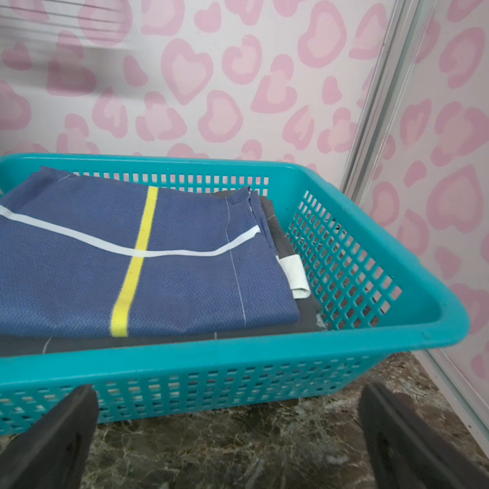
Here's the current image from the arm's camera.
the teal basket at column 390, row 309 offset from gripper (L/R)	Right: 11.7 centimeters
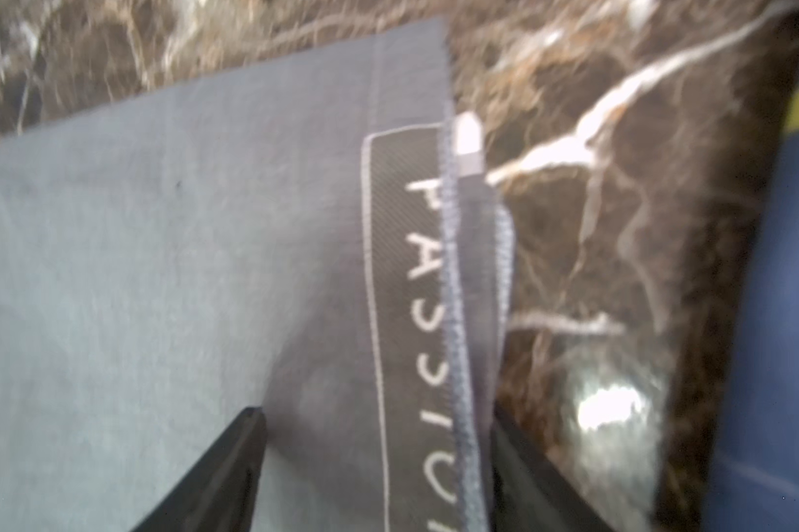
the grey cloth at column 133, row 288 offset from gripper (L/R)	Left: 8.5 centimeters
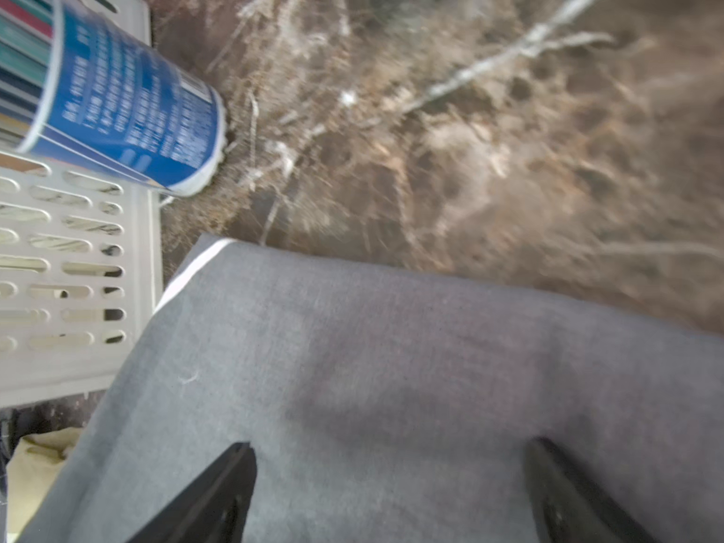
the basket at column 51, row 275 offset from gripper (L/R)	Left: 17.6 centimeters
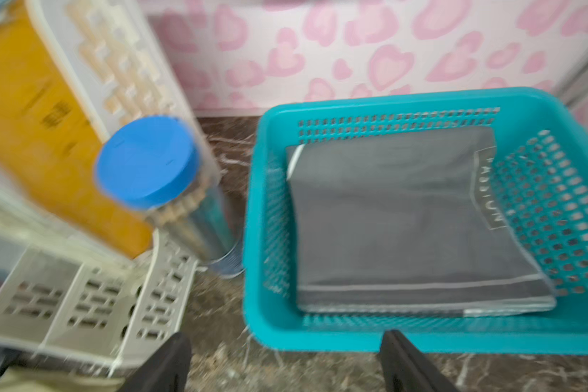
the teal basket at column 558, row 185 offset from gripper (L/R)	Right: 30.3 centimeters
